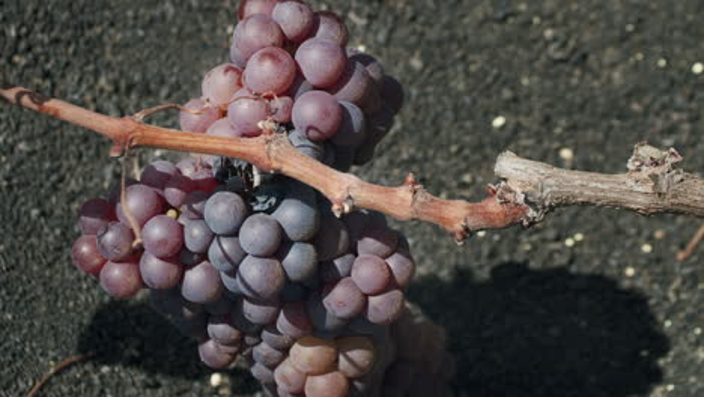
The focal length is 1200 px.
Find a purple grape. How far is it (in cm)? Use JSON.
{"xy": [298, 212], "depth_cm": 36.2}
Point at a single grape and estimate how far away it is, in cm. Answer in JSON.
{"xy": [270, 71], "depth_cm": 36.2}
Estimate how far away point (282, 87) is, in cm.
36.6
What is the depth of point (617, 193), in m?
0.359
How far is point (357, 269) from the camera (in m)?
0.377
